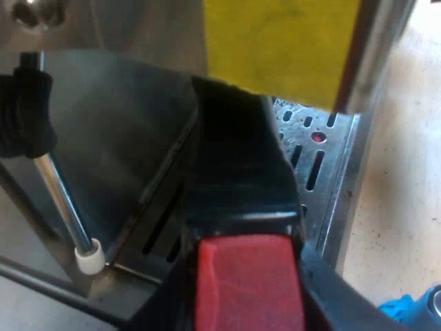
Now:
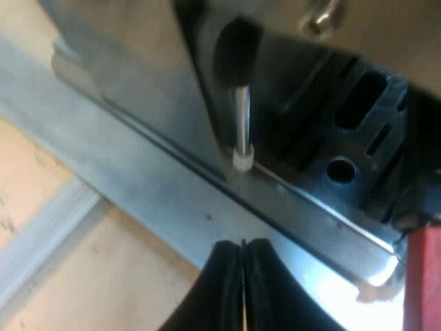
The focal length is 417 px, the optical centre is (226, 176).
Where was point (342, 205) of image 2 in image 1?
hidden
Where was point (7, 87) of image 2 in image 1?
out of view
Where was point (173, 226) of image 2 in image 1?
out of view
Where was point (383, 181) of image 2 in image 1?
hidden
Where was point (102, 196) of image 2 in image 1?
out of view
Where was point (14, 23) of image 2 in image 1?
out of view
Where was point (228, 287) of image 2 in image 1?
on the gripper
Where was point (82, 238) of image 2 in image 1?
out of view
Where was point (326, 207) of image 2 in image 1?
hidden
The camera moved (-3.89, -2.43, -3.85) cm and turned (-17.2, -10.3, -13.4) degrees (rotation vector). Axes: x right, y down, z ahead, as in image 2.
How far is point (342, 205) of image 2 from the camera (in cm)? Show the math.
In image 1: hidden, so can't triangulate
Depth ≈ 26.9 cm
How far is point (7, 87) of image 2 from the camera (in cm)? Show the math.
In image 1: out of view, so can't triangulate
Depth ≈ 32.3 cm
